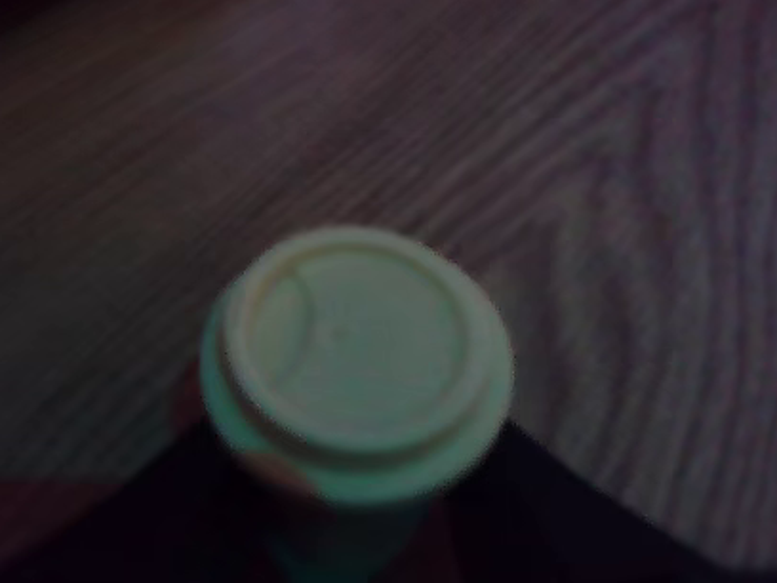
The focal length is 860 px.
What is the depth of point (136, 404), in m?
0.135
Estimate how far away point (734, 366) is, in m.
0.149
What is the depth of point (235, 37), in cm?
19.9
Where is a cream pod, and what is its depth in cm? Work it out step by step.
Location: (357, 359)
Opposite edges: (218, 299), (496, 438)
Size in the image = sqrt((496 - 218)^2 + (438 - 299)^2) = 311 px
Actual size ≈ 3.5 cm
Distance = focal length * actual size / size in the image = 860 * 3.5 / 311 = 9.7 cm
